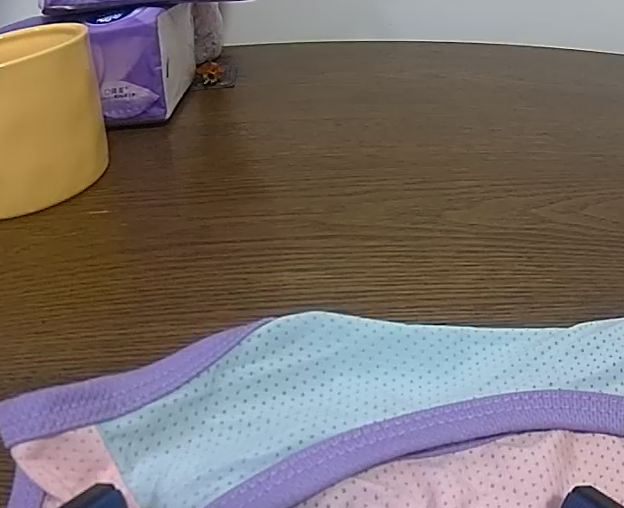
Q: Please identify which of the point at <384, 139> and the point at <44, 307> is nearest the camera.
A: the point at <44, 307>
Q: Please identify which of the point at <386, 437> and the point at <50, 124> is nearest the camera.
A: the point at <386, 437>
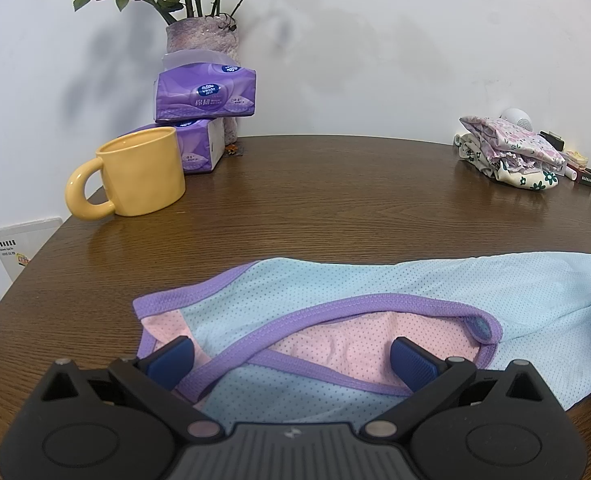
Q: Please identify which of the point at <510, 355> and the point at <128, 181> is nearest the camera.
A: the point at <510, 355>
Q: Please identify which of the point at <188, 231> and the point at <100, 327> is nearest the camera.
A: the point at <100, 327>
